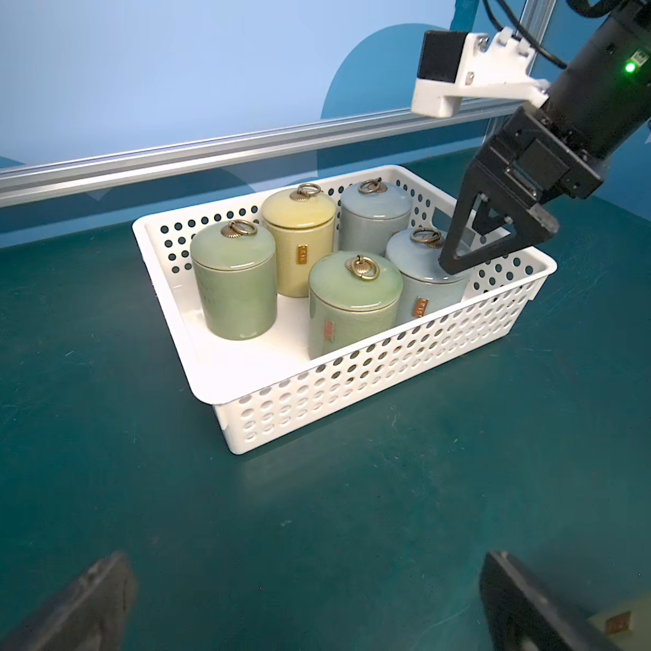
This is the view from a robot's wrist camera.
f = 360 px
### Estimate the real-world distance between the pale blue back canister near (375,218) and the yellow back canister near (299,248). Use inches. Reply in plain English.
I get 3.3 in.

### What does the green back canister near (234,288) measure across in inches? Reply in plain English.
My estimate is 2.9 in.

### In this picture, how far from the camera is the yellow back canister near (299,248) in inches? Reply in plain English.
About 14.8 in from the camera.

